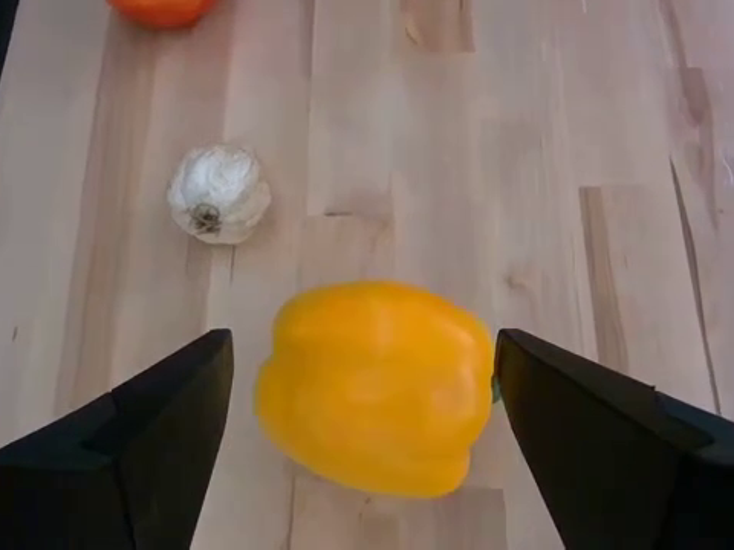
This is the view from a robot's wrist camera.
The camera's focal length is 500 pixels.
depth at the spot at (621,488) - 7.2 cm.
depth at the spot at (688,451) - 6.2 cm.
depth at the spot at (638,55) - 26.3 cm.
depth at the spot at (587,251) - 23.6 cm.
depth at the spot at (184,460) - 7.8 cm.
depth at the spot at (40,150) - 26.2 cm.
